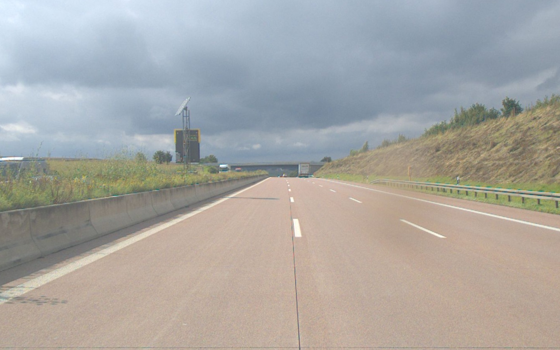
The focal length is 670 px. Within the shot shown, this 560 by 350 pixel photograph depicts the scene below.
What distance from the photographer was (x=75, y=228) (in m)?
14.3

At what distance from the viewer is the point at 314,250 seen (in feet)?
42.1

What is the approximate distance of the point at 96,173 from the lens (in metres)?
20.8

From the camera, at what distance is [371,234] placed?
1610cm

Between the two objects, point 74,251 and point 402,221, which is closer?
point 74,251

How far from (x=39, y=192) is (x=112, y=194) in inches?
195

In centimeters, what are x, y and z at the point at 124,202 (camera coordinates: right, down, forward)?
(-426, 71, 1870)

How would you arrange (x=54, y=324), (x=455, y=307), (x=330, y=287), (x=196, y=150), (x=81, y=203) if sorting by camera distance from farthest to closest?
(x=196, y=150), (x=81, y=203), (x=330, y=287), (x=455, y=307), (x=54, y=324)

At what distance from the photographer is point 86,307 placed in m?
7.60

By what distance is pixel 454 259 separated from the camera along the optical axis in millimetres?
11591

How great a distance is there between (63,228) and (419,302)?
8265 millimetres

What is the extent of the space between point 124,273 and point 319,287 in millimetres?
3047

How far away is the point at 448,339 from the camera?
19.7 ft

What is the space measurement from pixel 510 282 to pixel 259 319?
13.5ft

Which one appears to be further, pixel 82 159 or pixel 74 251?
pixel 82 159

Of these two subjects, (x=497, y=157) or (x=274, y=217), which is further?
(x=497, y=157)

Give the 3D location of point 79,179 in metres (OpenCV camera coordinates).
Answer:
(-5.04, 0.11, 17.20)

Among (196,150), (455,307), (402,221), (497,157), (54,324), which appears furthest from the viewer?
(497,157)

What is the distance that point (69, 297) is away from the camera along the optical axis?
817cm

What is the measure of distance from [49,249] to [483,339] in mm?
8649

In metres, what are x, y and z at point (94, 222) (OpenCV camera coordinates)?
(-4.24, 1.03, 15.63)

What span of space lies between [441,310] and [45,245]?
7762 millimetres

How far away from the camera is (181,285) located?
353 inches
